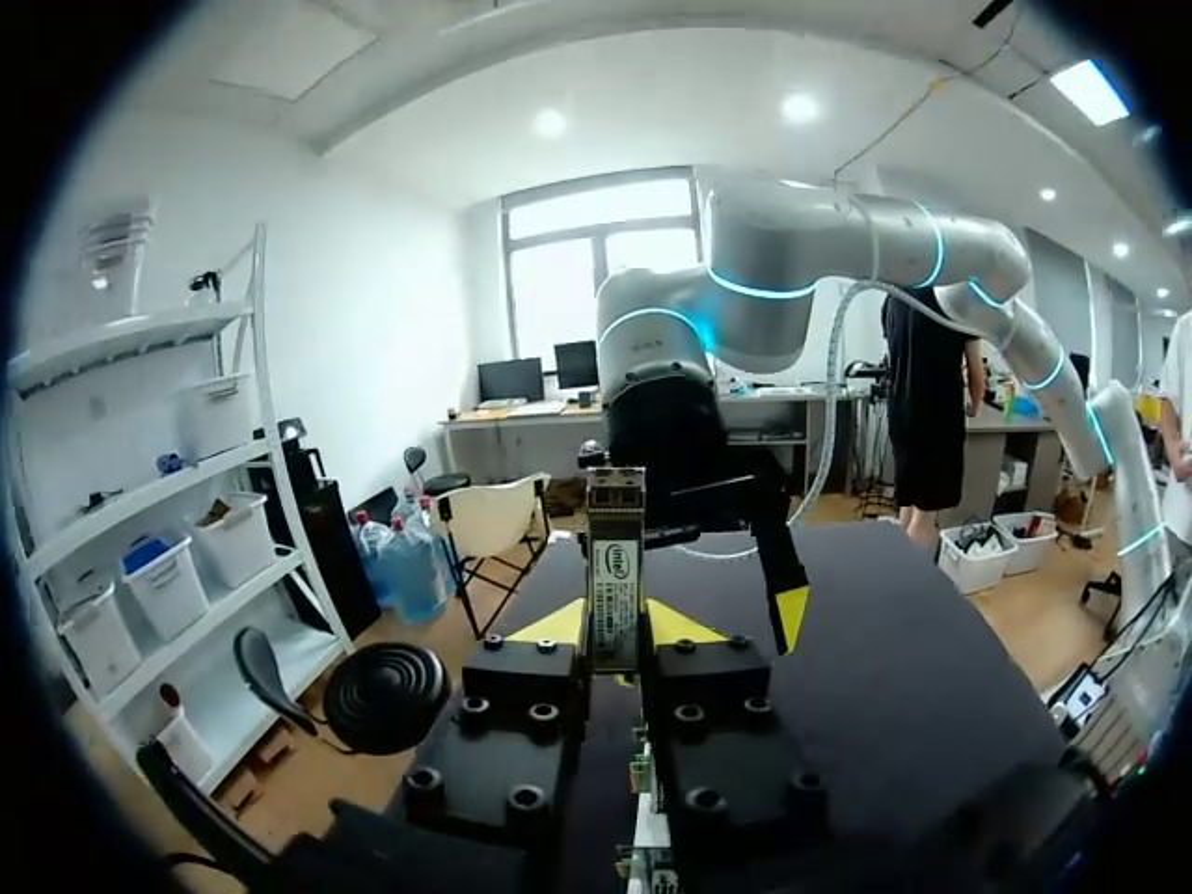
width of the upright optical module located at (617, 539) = 1.6 centimeters.
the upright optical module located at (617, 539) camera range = 10.9 centimeters.
